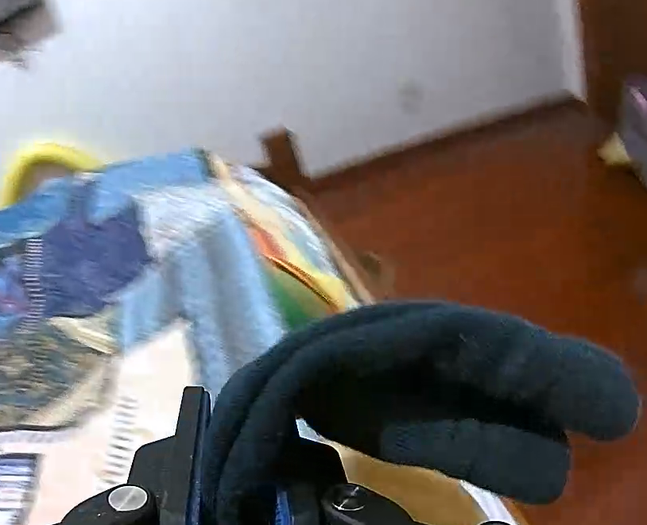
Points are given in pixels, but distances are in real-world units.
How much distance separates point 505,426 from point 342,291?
1.222 ft

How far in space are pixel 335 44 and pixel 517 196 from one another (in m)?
0.774

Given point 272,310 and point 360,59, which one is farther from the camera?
point 360,59

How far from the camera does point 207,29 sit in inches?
54.37

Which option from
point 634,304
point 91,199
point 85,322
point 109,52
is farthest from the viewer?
point 109,52

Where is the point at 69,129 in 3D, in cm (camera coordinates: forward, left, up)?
(137.2, 78.7, 43.8)

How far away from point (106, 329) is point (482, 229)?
3.883ft

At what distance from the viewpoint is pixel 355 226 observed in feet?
5.282

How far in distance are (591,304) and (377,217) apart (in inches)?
29.96

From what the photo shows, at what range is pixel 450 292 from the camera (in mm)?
1269

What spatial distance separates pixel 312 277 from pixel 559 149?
1.610m

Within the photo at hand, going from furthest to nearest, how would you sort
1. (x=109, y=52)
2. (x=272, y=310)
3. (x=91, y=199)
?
1. (x=109, y=52)
2. (x=91, y=199)
3. (x=272, y=310)

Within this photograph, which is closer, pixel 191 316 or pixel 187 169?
pixel 191 316

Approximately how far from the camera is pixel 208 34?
4.556 ft

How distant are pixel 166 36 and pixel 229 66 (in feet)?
0.730

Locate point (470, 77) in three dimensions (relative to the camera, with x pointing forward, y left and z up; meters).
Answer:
(1.759, -0.593, 0.708)

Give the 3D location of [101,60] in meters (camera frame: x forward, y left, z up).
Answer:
(1.310, 0.654, 0.634)

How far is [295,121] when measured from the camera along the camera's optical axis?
64.06 inches

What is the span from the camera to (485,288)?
1.250 meters

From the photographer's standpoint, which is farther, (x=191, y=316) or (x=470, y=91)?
(x=470, y=91)

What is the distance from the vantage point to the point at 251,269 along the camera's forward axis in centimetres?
51.3

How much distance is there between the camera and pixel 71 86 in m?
1.312

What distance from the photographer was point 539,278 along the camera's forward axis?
1224 millimetres
